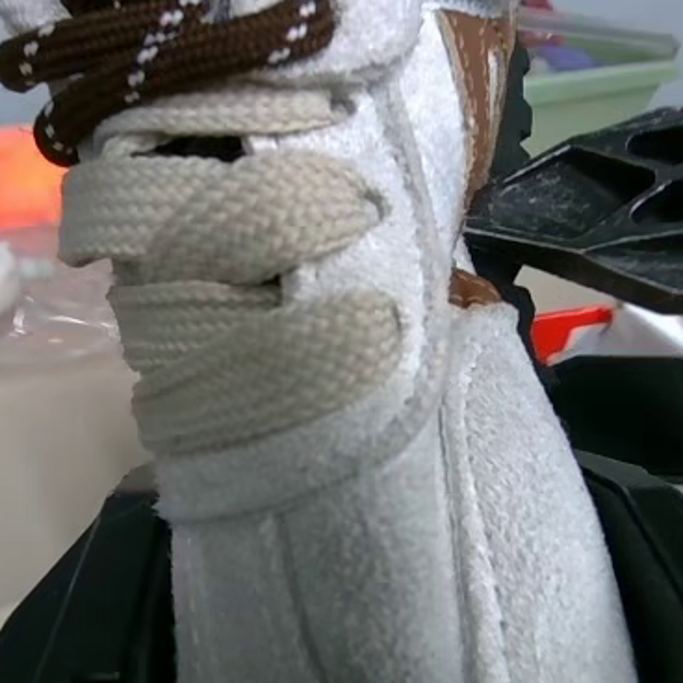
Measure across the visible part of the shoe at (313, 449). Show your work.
Real span ~ 3.7 cm
Opposite edges: (160, 485), (546, 397)
Span in pixels = sqrt((546 - 160)**2 + (485 - 397)**2) = 396 px
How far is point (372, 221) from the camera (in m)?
0.060
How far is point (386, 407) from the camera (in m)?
0.057
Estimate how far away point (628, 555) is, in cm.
6.9
